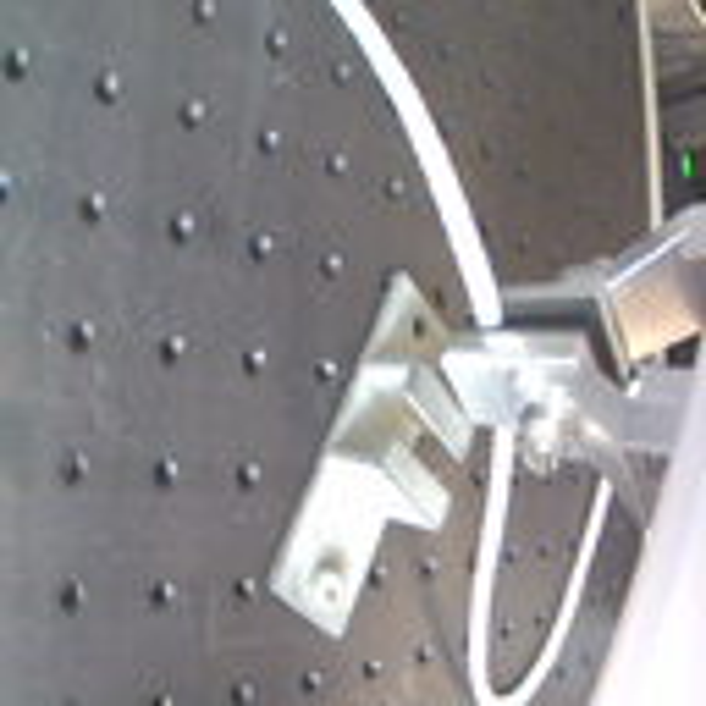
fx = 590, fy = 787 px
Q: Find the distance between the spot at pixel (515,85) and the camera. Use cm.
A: The camera is 24.6 cm from the spot at pixel (515,85).
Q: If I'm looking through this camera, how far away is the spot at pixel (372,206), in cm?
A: 19.3 cm.
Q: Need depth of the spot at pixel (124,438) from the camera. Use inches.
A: It's 5.6 in away.
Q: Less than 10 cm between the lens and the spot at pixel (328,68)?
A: No.
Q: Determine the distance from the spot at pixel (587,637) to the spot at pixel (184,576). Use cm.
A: I get 22.2 cm.
